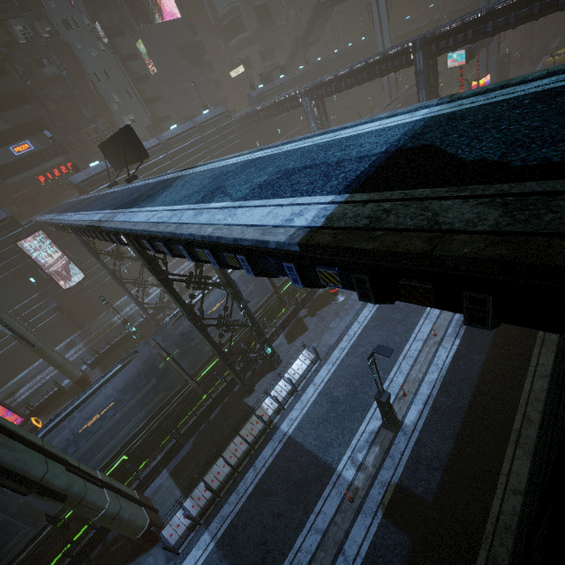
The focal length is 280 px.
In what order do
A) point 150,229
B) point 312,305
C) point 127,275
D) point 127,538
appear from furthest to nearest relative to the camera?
point 127,275 > point 312,305 > point 127,538 > point 150,229

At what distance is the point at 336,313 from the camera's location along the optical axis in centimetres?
1947

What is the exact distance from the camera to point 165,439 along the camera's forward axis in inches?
663

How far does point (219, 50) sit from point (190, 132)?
150 ft

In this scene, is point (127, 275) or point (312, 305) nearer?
point (312, 305)

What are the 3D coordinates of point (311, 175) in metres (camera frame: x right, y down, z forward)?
(0.49, -1.83, 4.81)

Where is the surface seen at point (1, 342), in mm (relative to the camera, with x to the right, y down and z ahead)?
(-28615, 6064, 28750)

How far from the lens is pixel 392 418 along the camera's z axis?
475 inches

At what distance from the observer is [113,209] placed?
36.6ft

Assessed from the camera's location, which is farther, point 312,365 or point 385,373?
point 312,365

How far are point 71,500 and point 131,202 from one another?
10852 millimetres

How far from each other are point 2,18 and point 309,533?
2205 inches

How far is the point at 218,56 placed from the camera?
68938 millimetres

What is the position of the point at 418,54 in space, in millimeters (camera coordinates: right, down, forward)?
(12202, -20549, 25438)

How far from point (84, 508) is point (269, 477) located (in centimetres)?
715

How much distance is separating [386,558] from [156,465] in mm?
11472

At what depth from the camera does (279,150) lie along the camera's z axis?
7676 mm

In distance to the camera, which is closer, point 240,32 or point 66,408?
point 66,408

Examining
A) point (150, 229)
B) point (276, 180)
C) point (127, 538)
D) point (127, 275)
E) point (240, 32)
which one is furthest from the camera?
point (240, 32)

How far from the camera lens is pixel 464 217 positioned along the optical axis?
2.32 metres

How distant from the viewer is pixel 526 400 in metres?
11.5

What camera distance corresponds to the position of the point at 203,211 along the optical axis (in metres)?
5.64

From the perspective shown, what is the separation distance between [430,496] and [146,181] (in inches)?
752
